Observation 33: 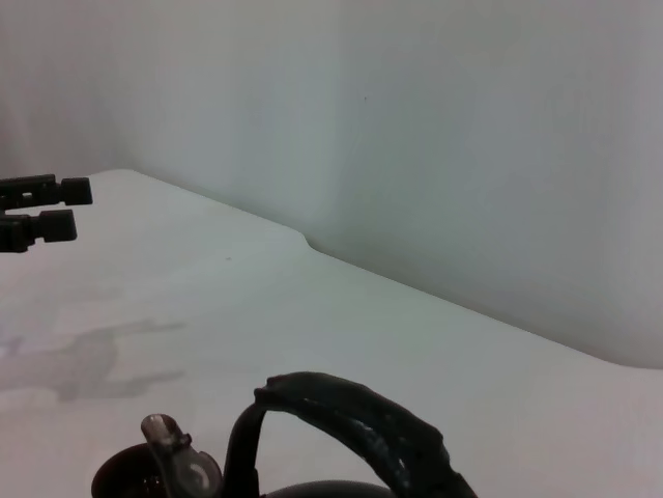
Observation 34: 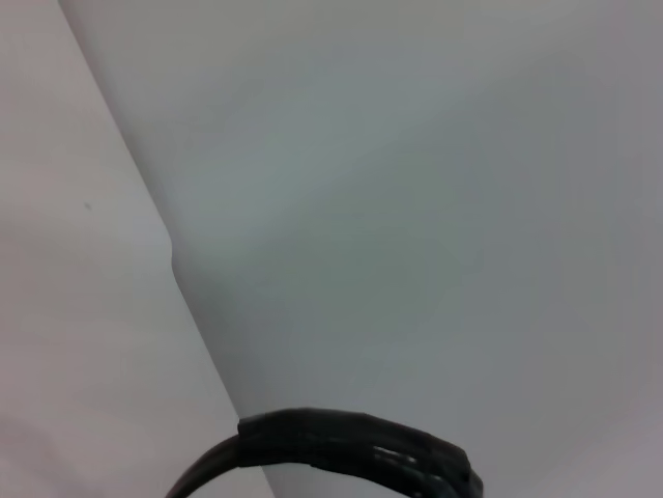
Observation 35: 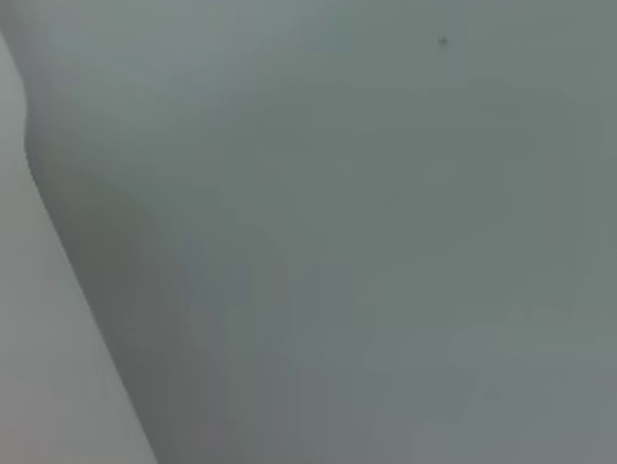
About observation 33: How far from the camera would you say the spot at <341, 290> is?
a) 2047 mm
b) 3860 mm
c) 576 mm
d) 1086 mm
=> c
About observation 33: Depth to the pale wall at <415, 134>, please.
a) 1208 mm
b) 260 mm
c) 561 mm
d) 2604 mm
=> c
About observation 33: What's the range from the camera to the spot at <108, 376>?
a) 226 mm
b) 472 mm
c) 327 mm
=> b
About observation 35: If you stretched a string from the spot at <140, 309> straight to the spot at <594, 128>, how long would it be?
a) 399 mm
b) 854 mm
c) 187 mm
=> c
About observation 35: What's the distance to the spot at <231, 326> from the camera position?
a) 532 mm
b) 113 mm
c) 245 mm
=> a
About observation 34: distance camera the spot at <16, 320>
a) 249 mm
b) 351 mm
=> b
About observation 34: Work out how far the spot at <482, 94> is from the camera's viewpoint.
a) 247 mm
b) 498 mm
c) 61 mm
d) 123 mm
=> b
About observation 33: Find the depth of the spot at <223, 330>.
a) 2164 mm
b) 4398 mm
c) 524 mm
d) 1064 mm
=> c
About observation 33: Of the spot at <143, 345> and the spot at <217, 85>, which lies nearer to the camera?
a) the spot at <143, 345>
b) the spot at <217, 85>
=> a
